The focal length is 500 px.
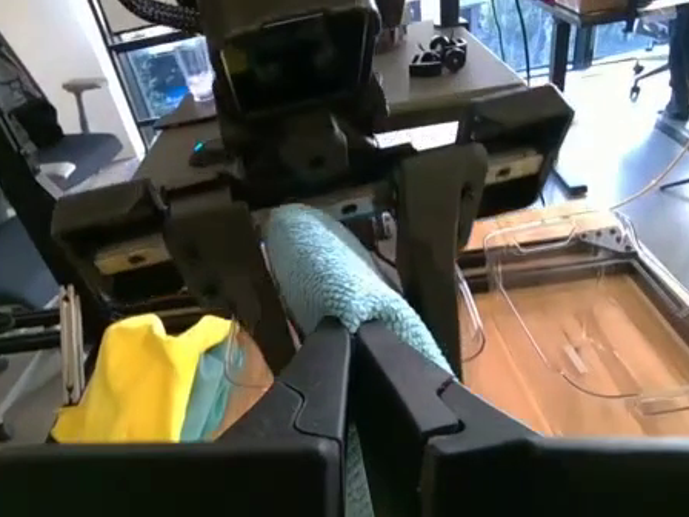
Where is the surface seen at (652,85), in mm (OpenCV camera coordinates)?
(1983, -1120, 3337)

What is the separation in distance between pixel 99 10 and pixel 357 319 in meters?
3.500

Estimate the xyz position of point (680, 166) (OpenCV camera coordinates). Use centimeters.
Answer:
(163.1, -44.7, 253.3)

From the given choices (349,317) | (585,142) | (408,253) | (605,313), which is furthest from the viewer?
(585,142)

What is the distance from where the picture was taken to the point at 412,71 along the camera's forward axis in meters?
1.026

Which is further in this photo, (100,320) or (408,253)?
(100,320)

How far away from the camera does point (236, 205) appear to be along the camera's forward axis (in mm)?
158

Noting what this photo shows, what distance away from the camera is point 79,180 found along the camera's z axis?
2.029 metres

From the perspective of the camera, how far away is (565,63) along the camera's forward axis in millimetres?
2452

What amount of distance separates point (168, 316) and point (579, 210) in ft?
2.101

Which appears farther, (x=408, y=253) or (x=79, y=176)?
(x=79, y=176)

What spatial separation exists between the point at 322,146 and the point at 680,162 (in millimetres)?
2947

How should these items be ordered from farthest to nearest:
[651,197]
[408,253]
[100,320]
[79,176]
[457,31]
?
[651,197], [79,176], [457,31], [100,320], [408,253]

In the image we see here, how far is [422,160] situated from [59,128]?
9.091 ft

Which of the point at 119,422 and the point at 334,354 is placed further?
the point at 119,422

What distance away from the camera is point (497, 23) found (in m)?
2.898

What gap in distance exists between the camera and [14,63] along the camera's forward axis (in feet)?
7.784

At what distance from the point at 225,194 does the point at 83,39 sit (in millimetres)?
3314

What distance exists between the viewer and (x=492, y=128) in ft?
0.556

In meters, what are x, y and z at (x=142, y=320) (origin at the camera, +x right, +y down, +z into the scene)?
(-0.243, 0.075, 0.582)

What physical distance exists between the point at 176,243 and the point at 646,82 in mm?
3933

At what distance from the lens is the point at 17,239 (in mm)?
1722

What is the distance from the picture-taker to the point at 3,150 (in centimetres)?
53.2
